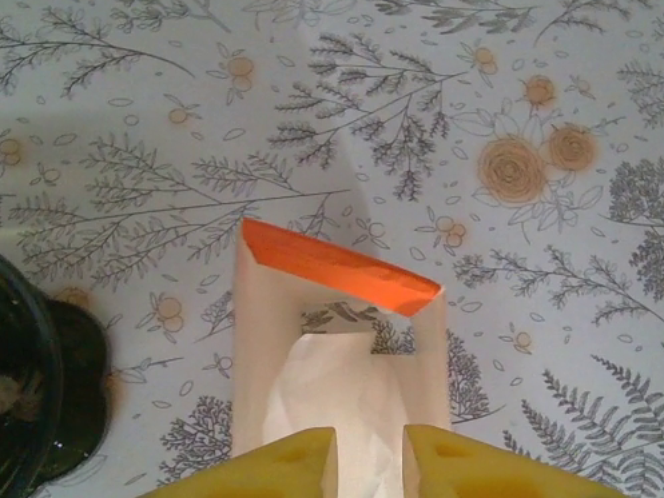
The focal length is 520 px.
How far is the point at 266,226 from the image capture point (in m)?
0.13

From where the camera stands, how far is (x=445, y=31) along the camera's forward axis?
0.30m

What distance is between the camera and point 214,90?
0.906 ft

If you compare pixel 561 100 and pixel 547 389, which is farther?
pixel 561 100

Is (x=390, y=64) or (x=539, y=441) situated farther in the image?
(x=390, y=64)

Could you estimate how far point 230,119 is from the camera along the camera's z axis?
0.896 ft

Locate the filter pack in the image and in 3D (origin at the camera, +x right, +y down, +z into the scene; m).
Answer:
(341, 278), at (0.002, 0.007, 0.129)

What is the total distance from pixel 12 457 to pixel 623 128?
35.0cm

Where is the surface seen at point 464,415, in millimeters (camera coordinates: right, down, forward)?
(65, 82, 250)

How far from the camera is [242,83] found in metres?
0.28

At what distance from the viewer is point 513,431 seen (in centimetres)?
25.1

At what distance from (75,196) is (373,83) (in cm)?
16.3

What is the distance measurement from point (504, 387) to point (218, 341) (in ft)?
0.47

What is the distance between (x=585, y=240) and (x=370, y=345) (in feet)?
0.45

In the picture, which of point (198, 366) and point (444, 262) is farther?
point (444, 262)

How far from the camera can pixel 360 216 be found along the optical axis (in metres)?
0.27

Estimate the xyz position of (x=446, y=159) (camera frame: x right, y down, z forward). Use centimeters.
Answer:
(6.3, -4.9, 28.2)

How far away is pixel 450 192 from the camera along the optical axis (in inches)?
10.93

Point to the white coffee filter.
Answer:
(334, 398)
